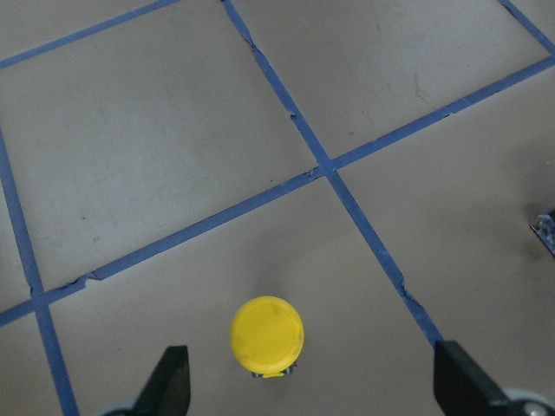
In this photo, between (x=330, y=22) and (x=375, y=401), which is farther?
(x=330, y=22)

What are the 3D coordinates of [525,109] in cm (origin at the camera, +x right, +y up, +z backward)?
(21.1, 8.4, -34.4)

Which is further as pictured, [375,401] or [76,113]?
[76,113]

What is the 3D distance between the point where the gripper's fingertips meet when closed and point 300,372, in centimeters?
12.6

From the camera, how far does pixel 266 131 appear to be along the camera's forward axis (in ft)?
1.13

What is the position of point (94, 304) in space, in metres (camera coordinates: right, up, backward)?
(-0.135, -0.071, -0.296)

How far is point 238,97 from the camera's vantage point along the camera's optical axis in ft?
1.18

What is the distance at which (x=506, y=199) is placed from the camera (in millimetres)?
314

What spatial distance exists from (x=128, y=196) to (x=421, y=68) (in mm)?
279

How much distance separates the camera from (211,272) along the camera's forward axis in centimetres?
30.2

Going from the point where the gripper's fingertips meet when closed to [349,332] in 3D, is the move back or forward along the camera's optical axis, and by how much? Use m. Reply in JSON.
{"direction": "forward", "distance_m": 0.122}

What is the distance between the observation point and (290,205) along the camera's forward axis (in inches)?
12.57

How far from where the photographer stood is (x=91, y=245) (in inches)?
12.33

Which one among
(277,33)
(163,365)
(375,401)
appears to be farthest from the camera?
(277,33)

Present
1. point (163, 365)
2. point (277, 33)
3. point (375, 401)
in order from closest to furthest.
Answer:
point (163, 365), point (375, 401), point (277, 33)

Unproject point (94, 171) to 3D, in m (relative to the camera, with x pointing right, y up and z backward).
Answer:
(-0.155, 0.031, -0.338)

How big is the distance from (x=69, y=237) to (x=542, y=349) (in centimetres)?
35.4

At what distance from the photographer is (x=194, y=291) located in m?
0.30

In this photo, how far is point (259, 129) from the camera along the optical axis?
0.35m

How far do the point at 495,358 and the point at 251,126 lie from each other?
10.02 inches

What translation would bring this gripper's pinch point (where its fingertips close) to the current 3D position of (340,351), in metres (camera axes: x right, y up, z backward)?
(0.030, -0.041, -0.118)

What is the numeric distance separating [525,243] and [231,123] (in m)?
0.25

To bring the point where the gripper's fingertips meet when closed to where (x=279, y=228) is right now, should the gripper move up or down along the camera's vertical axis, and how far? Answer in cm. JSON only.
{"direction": "up", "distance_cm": 4.2}

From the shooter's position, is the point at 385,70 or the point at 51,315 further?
the point at 385,70

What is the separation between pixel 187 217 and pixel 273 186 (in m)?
0.07

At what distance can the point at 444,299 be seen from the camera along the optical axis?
28.8 cm

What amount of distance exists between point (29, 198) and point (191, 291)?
160 millimetres
